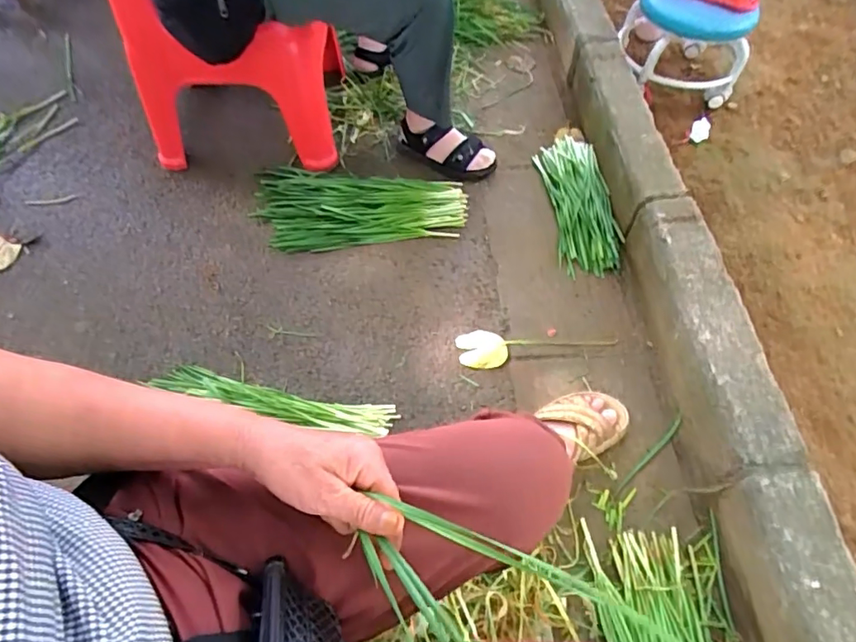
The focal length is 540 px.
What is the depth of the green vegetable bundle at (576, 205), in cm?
111.7
